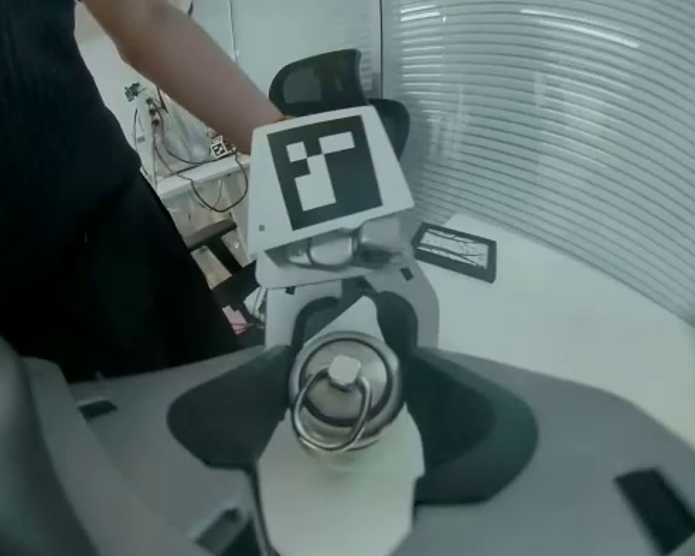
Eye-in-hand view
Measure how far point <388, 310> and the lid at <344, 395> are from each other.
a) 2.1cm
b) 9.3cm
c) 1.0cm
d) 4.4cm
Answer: b
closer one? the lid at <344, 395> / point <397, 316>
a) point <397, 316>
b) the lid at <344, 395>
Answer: b
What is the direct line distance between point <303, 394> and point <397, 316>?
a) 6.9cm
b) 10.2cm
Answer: b
